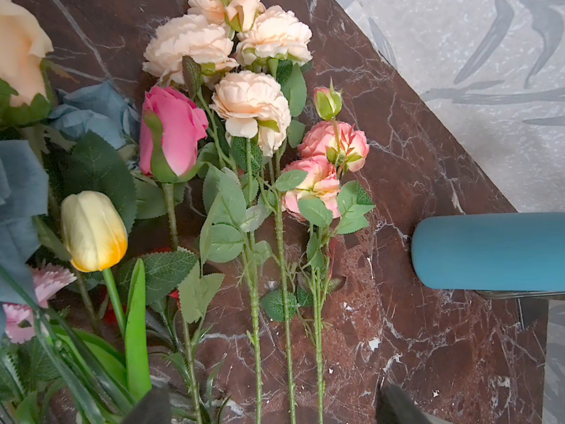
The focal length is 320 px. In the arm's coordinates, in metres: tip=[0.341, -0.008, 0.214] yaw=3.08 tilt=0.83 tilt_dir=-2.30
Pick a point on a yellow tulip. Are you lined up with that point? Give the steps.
Yellow tulip: pixel (94, 237)
Where the gripper would land if lowered straight down: (136, 321)
Error right in the picture ≈ -0.041 m
Error up in the picture ≈ 0.055 m
Picture right, in the arm's axes = (cos(yaw), sin(yaw)) = (cos(3.08), sin(3.08)) = (-0.998, 0.062)
Picture up, in the arm's axes = (-sin(yaw), cos(yaw)) = (-0.062, -0.998)
Move = error right × picture right + error up × picture up = -0.041 × (-0.998, 0.062) + 0.055 × (-0.062, -0.998) = (0.038, -0.057) m
Target = tip + move = (0.341, -0.008) + (0.038, -0.057) = (0.379, -0.065) m
Length of the move = √(0.038² + (-0.057)²) = 0.069 m
Lined up (within 0.02 m)? 0.069 ≥ 0.02, so no
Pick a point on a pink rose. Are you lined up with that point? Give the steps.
Pink rose: pixel (340, 144)
Where the gripper would land if lowered straight down: (136, 321)
Error right in the picture ≈ 0.181 m
Error up in the picture ≈ 0.161 m
Picture right, in the arm's axes = (cos(yaw), sin(yaw)) = (cos(3.08), sin(3.08)) = (-0.998, 0.062)
Picture up, in the arm's axes = (-sin(yaw), cos(yaw)) = (-0.062, -0.998)
Move = error right × picture right + error up × picture up = 0.181 × (-0.998, 0.062) + 0.161 × (-0.062, -0.998) = (-0.191, -0.149) m
Target = tip + move = (0.341, -0.008) + (-0.191, -0.149) = (0.150, -0.157) m
Length of the move = √((-0.191)² + (-0.149)²) = 0.242 m
Lined up (within 0.02 m)? 0.242 ≥ 0.02, so no
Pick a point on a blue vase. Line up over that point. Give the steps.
Blue vase: pixel (508, 251)
Where the gripper would land if lowered straight down: (136, 321)
Error right in the picture ≈ 0.367 m
Error up in the picture ≈ 0.058 m
Picture right, in the arm's axes = (cos(yaw), sin(yaw)) = (cos(3.08), sin(3.08)) = (-0.998, 0.062)
Picture up, in the arm's axes = (-sin(yaw), cos(yaw)) = (-0.062, -0.998)
Move = error right × picture right + error up × picture up = 0.367 × (-0.998, 0.062) + 0.058 × (-0.062, -0.998) = (-0.370, -0.035) m
Target = tip + move = (0.341, -0.008) + (-0.370, -0.035) = (-0.029, -0.043) m
Length of the move = √((-0.370)² + (-0.035)²) = 0.372 m
Lined up already (within 0.02 m)? 0.372 ≥ 0.02, so no
